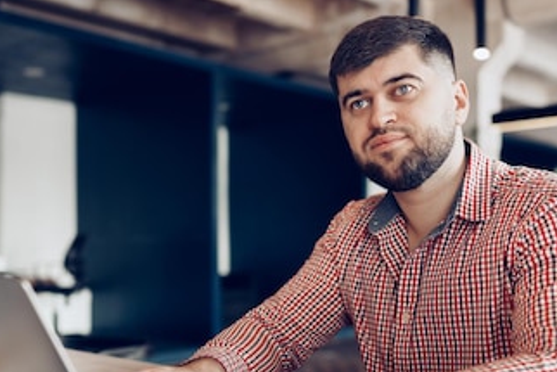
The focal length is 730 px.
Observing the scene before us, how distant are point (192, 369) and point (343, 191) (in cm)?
619

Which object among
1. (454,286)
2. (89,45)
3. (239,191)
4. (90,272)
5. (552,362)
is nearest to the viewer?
(552,362)

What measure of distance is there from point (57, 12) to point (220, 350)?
6.09m

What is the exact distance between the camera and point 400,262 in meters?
1.59

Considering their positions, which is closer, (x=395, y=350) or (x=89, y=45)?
(x=395, y=350)

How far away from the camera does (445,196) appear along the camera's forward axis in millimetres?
1637

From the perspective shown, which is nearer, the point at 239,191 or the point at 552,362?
the point at 552,362

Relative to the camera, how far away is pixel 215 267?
18.8 feet

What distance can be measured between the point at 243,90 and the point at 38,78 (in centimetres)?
175

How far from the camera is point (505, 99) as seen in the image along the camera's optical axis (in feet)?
36.5

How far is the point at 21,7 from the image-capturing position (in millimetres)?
6774

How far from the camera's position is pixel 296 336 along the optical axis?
1.63 metres

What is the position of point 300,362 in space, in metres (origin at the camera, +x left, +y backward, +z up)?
(-0.05, -1.64, -0.41)

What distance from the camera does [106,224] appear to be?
269 inches

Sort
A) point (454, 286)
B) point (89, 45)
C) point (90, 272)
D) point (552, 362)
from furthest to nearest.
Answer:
1. point (90, 272)
2. point (89, 45)
3. point (454, 286)
4. point (552, 362)

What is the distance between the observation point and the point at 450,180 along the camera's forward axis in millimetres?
1636

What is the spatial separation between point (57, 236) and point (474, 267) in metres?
6.52

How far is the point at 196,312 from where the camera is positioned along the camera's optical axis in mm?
5771

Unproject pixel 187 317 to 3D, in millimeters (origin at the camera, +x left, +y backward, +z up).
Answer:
(727, -5827, -1059)

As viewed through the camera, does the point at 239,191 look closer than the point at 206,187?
No

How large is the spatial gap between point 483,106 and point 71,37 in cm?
316

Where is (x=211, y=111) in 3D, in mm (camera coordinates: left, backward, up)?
(523, -5900, 584)

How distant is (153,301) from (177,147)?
4.28 feet
